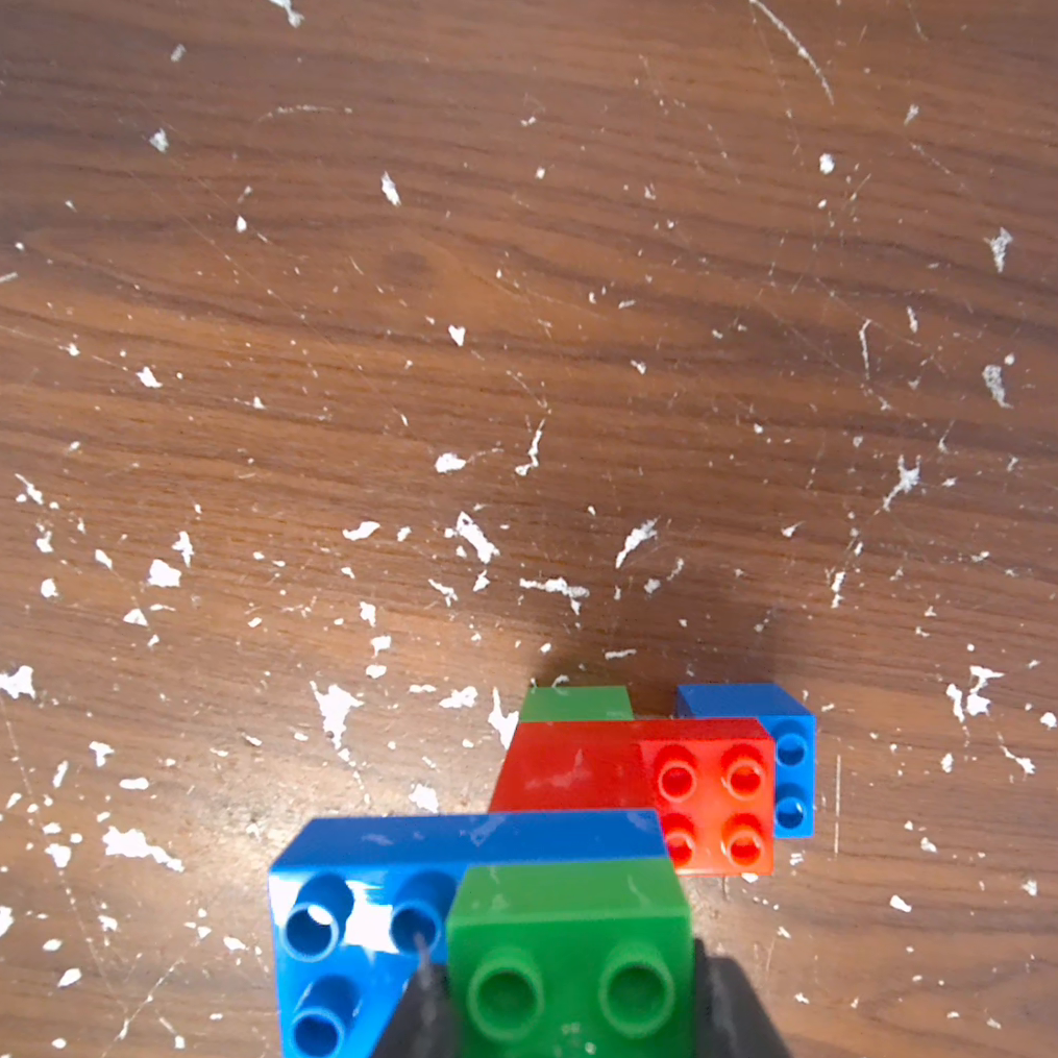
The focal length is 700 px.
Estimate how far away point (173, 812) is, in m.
0.230
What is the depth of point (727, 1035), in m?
0.078
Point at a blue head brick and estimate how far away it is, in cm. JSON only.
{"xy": [712, 697], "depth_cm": 20.7}
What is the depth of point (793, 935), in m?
0.228
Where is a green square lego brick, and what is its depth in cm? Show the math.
Pixel: (572, 940)
Edges: (462, 1023), (691, 1011)
Size in the image = √((691 - 462)² + (1023 - 1011)²) = 229 px
True size ≈ 2.8 cm
Distance from the camera = focal length × true size / size in the image = 700 × 2.8 / 229 = 8.6 cm
